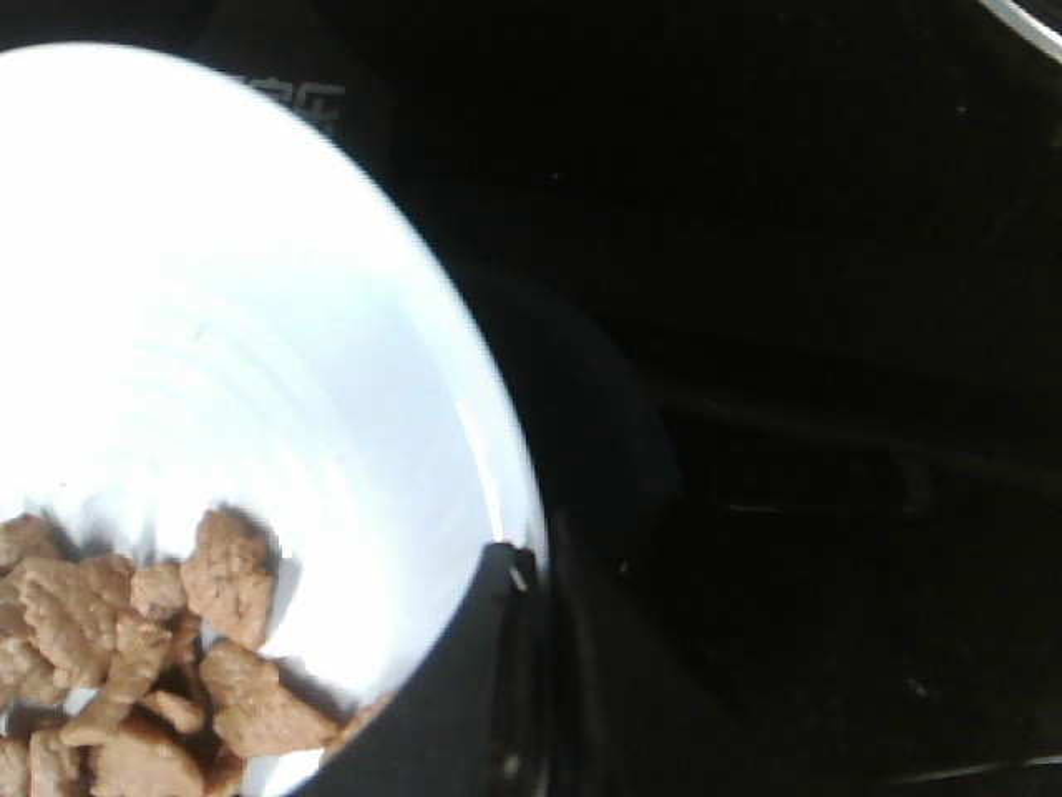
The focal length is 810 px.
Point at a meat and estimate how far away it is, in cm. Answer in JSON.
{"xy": [259, 721], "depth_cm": 13.1}
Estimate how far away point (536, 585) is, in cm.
10.0
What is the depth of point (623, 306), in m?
0.17
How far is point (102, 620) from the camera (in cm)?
13.6
